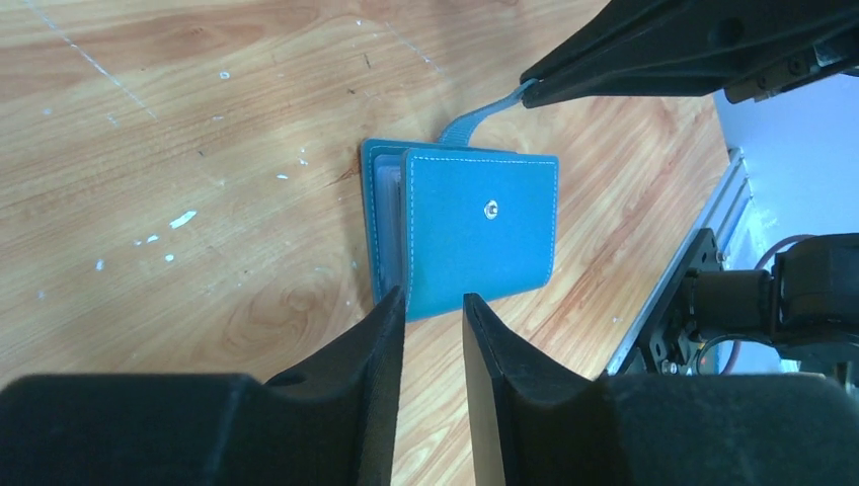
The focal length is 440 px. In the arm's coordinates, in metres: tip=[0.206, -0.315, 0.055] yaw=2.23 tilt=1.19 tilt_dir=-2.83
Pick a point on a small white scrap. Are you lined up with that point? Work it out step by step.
Small white scrap: pixel (188, 215)
Going straight down, the gripper lands at: (362, 306)
Error right in the picture ≈ -0.070 m
Error up in the picture ≈ 0.026 m
Picture right, in the arm's axes = (cos(yaw), sin(yaw)) = (cos(2.23), sin(2.23)) = (-0.612, 0.790)
Picture up, in the arm's axes = (-sin(yaw), cos(yaw)) = (-0.790, -0.612)
Move = error right × picture right + error up × picture up = -0.070 × (-0.612, 0.790) + 0.026 × (-0.790, -0.612) = (0.022, -0.071) m
Target = tip + move = (0.206, -0.315) + (0.022, -0.071) = (0.228, -0.386) m
Distance to move = √(0.022² + (-0.071)²) = 0.074 m
Lined up (within 0.02 m)? 0.074 ≥ 0.02, so no
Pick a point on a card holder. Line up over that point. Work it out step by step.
Card holder: pixel (460, 201)
Going straight down, the gripper lands at: (362, 306)
Error right in the picture ≈ 0.024 m
Error up in the picture ≈ 0.043 m
Picture right, in the arm's axes = (cos(yaw), sin(yaw)) = (cos(2.23), sin(2.23)) = (-0.612, 0.790)
Picture up, in the arm's axes = (-sin(yaw), cos(yaw)) = (-0.790, -0.612)
Move = error right × picture right + error up × picture up = 0.024 × (-0.612, 0.790) + 0.043 × (-0.790, -0.612) = (-0.049, -0.007) m
Target = tip + move = (0.206, -0.315) + (-0.049, -0.007) = (0.157, -0.322) m
Distance to move = √((-0.049)² + (-0.007)²) = 0.049 m
Lined up before moving (within 0.02 m)? 0.049 ≥ 0.02, so no
